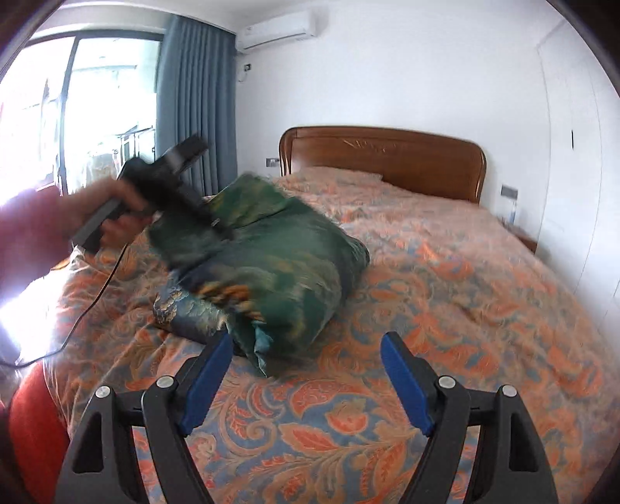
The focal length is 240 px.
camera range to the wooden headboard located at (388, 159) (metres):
1.7
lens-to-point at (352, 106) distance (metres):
1.6
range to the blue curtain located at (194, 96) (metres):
1.5
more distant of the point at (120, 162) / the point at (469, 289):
point at (120, 162)
